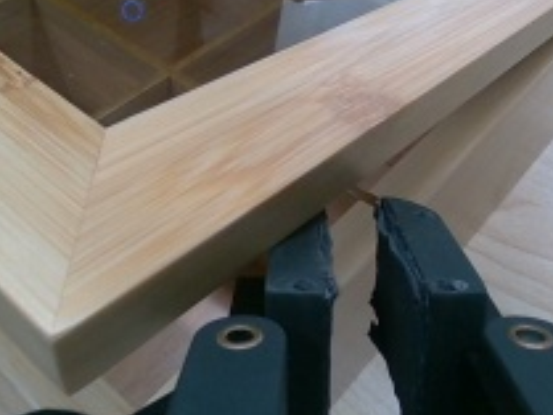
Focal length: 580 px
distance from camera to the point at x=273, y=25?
roughly 18.3 centimetres

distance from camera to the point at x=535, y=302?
roughly 19.8 centimetres

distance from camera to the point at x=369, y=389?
roughly 18.0 centimetres

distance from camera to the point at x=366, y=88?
roughly 10.2 centimetres

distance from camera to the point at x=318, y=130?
roughly 9.2 centimetres

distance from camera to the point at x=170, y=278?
roughly 7.4 centimetres

